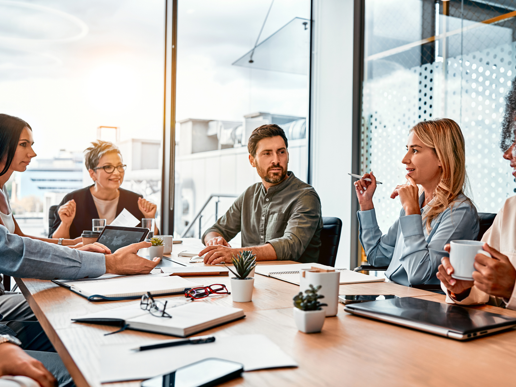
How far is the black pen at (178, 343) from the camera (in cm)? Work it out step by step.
Edges: (131, 349), (215, 339)
Physical size across the line of sight ≈ 16.2 cm
Size in the image = √((215 - 131)² + (349 - 339)²) = 85 px
Focal length ≈ 470 px
Depth = focal length · physical size / size in the image = 470 · 16.2 / 85 = 89.6 cm
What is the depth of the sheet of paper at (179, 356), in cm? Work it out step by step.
Edges: (100, 366), (283, 351)
Physical size across the line of sight ≈ 32.1 cm
Size in the image = √((283 - 100)² + (366 - 351)²) = 184 px
Depth = focal length · physical size / size in the image = 470 · 32.1 / 184 = 82.0 cm
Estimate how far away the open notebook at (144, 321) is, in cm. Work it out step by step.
Edges: (73, 319), (244, 314)
Physical size across the line of sight ≈ 37.5 cm
Size in the image = √((244 - 73)² + (319 - 314)²) = 171 px
Depth = focal length · physical size / size in the image = 470 · 37.5 / 171 = 103.1 cm
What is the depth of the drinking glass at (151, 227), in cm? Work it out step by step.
Edges: (148, 218), (147, 240)
Physical size across the line of sight ≈ 12.1 cm
Size in the image = √((148 - 147)² + (240 - 218)²) = 22 px
Depth = focal length · physical size / size in the image = 470 · 12.1 / 22 = 258.5 cm
